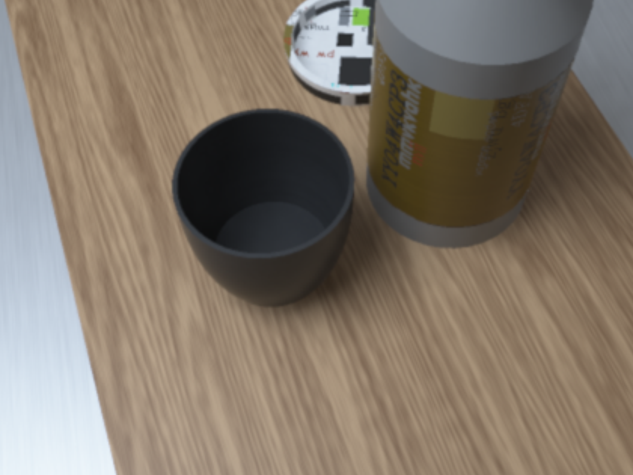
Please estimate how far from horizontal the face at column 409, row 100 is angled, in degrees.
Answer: 90
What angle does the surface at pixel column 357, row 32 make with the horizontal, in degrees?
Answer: 0
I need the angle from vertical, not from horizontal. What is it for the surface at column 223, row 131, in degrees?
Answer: 1
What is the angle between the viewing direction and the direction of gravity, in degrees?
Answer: 32
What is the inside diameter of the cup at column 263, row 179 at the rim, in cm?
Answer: 5.7
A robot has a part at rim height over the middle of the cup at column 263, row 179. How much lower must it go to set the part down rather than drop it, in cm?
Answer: 4.6
